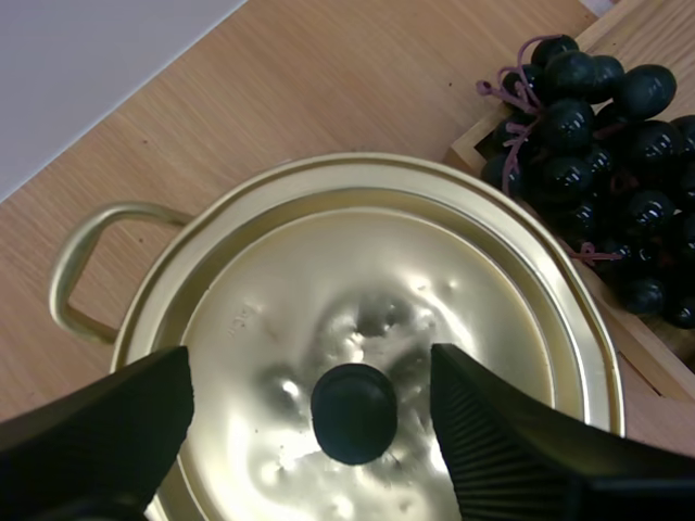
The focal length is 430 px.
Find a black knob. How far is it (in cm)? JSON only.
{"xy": [353, 396], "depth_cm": 11.6}
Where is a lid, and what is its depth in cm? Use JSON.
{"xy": [341, 259], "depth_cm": 15.2}
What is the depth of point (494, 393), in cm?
8.1
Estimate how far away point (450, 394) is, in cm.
10.0
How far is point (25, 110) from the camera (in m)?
0.242
